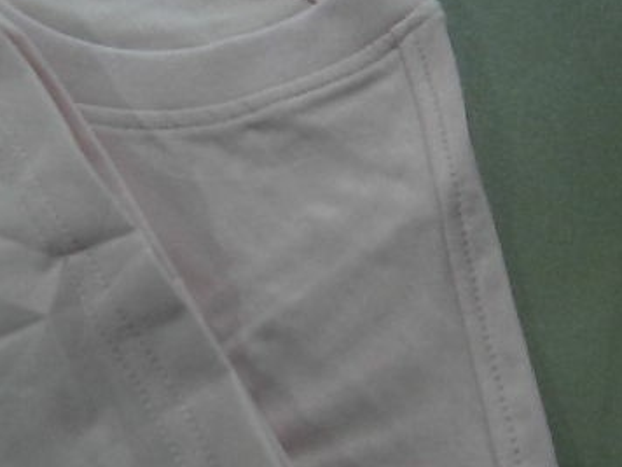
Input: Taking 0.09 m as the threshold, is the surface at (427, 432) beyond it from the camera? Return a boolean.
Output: True
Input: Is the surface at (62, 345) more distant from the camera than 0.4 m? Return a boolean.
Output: False
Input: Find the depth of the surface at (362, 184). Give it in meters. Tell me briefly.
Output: 0.187 m from the camera.
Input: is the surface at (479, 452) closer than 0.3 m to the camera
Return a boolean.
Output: True
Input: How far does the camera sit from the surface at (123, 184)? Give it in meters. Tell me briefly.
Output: Roughly 0.195 m.
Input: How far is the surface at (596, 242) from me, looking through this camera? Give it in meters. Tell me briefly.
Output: Roughly 0.177 m from the viewpoint.
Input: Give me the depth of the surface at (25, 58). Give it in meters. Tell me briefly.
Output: I'd estimate 0.204 m.
